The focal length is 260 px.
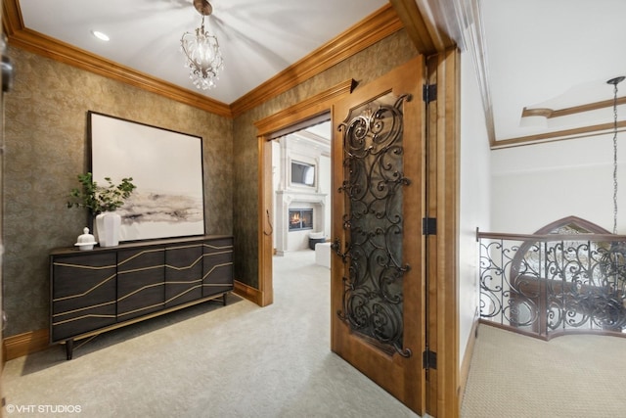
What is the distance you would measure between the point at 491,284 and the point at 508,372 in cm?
428

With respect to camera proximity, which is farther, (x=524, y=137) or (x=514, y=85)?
(x=524, y=137)

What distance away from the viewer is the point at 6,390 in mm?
1833

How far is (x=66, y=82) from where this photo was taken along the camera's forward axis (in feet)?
8.10

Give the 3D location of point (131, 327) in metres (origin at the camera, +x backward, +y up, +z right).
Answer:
(-2.69, -1.24, -1.90)

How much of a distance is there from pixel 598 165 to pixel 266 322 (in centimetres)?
640

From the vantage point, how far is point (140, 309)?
8.32 ft

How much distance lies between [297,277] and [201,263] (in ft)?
6.66

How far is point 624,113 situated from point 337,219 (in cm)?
534

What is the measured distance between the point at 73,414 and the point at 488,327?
364 centimetres

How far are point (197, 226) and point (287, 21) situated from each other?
253 cm

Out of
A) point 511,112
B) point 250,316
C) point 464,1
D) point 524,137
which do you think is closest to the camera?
point 464,1

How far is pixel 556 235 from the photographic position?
2.59 metres

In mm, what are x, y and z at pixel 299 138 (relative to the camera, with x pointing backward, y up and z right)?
(-7145, 1959, -367)

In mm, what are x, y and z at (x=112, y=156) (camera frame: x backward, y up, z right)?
(-2703, 556, -2105)

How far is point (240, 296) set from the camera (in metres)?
3.58

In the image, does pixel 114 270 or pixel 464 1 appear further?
pixel 114 270

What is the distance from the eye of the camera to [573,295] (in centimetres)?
286

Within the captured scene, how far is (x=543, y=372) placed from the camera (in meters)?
2.07

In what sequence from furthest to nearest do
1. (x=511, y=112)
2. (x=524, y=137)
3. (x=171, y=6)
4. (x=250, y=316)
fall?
(x=524, y=137)
(x=511, y=112)
(x=250, y=316)
(x=171, y=6)

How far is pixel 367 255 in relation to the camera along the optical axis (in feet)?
6.64

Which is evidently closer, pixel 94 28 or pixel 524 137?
pixel 94 28

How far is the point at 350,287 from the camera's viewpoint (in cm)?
212
